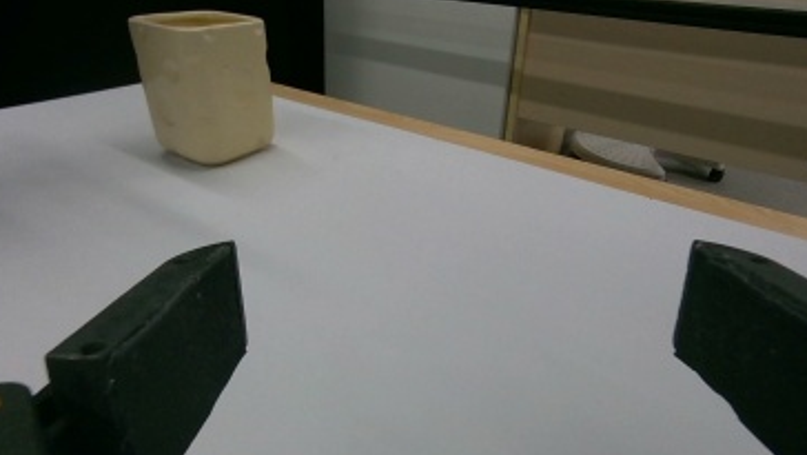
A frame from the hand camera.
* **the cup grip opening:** 0.09 meters.
